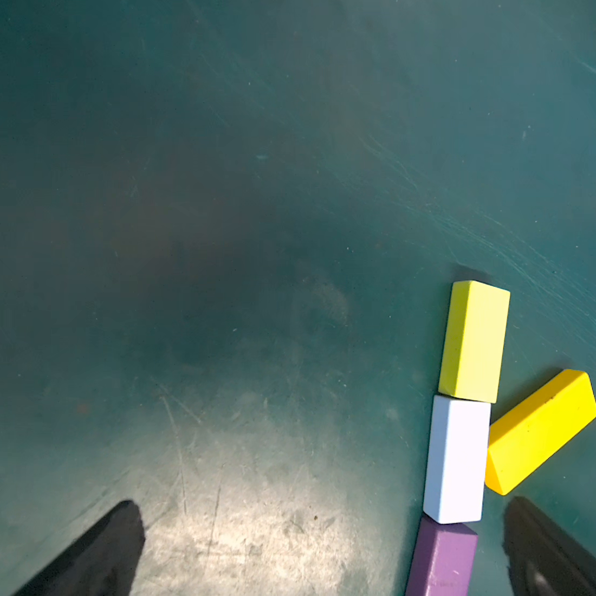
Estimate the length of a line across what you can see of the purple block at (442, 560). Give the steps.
Real size ~ 3.2 cm
Edge pixels: (412, 554), (472, 567)
Apparent size = sqrt((472 - 412)**2 + (567 - 554)**2) = 61 px
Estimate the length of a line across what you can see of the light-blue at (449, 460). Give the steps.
Real size ~ 3.2 cm
Edge pixels: (427, 458), (485, 464)
Apparent size = sqrt((485 - 427)**2 + (464 - 458)**2) = 58 px
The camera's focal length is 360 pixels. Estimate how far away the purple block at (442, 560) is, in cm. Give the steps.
Distance from the camera = focal length * real size / apparent size = 360 * 3.2 / 61 = 18.9 cm
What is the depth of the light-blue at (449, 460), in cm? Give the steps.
Distance from the camera = focal length * real size / apparent size = 360 * 3.2 / 58 = 19.9 cm
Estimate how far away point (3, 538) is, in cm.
13.3
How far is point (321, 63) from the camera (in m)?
0.18
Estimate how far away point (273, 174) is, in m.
0.17
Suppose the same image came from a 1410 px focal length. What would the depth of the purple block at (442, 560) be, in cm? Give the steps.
Distance from the camera = focal length * real size / apparent size = 1410 * 3.2 / 61 = 74.0 cm
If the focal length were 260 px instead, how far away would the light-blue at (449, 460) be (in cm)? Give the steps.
Distance from the camera = focal length * real size / apparent size = 260 * 3.2 / 58 = 14.3 cm
